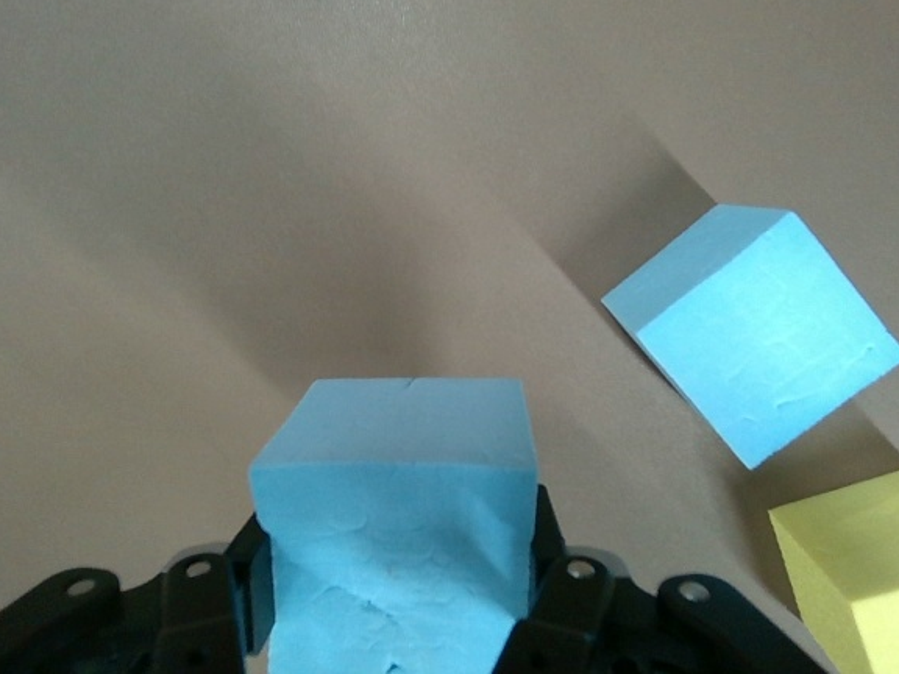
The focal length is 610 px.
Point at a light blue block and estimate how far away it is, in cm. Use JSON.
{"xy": [395, 487], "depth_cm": 12.7}
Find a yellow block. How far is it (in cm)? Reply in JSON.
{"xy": [859, 545], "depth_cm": 22.4}
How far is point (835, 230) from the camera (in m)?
0.24
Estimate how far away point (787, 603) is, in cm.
26.9
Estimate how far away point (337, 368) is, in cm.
26.0
